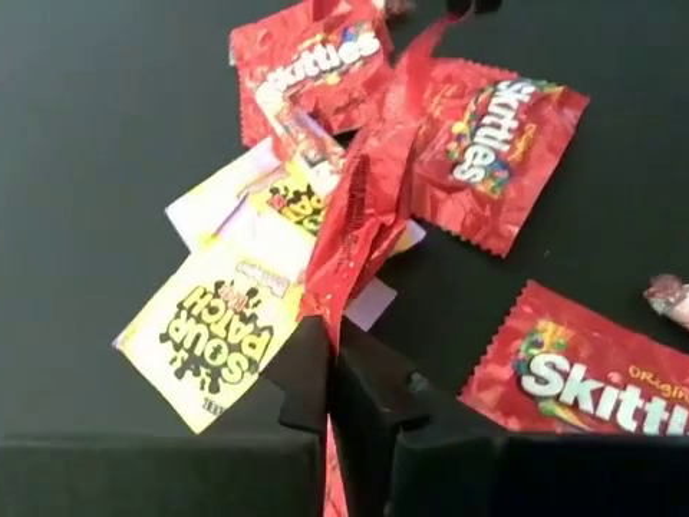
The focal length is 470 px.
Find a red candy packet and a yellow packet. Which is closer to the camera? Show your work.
Red candy packet: pixel (323, 62), depth: about 20.5 cm
Yellow packet: pixel (208, 332), depth: about 16.5 cm
Compare the depths: 16.5 < 20.5
Closer: yellow packet
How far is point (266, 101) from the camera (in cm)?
20.4
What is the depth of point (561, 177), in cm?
17.2
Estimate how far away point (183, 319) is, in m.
0.170
